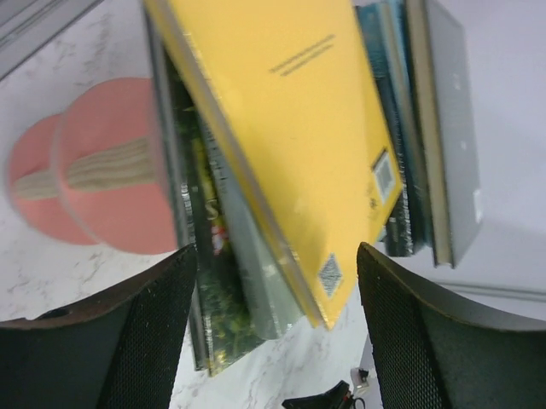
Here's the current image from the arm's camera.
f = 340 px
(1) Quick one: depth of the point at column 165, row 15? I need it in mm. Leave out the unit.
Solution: 115
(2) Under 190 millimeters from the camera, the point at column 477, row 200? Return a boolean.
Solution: false
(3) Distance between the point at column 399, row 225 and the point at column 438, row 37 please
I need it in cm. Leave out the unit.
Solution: 15.3
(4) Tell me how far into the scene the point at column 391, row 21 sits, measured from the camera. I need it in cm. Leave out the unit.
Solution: 25.1
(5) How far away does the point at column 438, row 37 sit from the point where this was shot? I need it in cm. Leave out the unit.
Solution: 25.8
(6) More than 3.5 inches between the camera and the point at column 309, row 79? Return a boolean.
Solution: true
